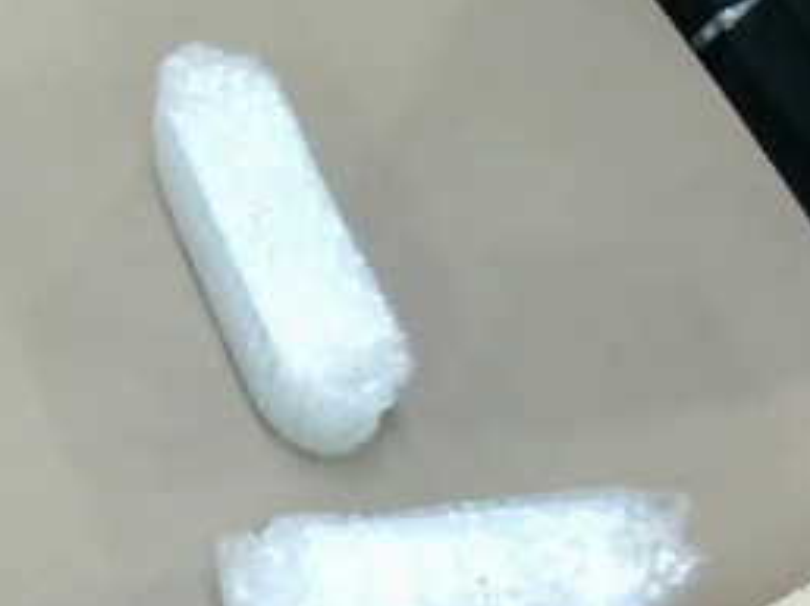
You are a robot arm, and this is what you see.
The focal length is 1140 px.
the bubble wrap at (312, 334) length estimate	180 millimeters.
